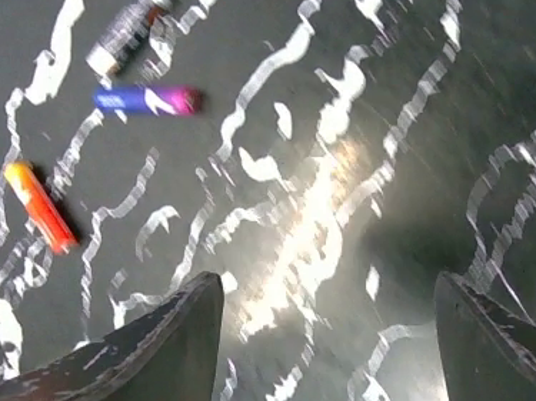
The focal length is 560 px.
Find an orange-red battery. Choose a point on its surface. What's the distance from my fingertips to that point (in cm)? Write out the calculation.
Where the fingertips would meet: at (330, 288), depth ~ 14.9 cm
Orange-red battery: at (19, 173), depth ~ 24.2 cm
Forward = object depth - fingertip depth = 24.2 - 14.9 = 9.3 cm
Right of the fingertips ~ -13.6 cm
Down from the fingertips ~ -3.8 cm
Distance = sqrt(forward**2 + right**2 + down**2) = sqrt(9.3**2 + (-13.6)**2 + (-3.8)**2) = 16.9 cm
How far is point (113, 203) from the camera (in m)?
0.24
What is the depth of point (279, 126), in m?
0.21
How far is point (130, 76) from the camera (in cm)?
23.0
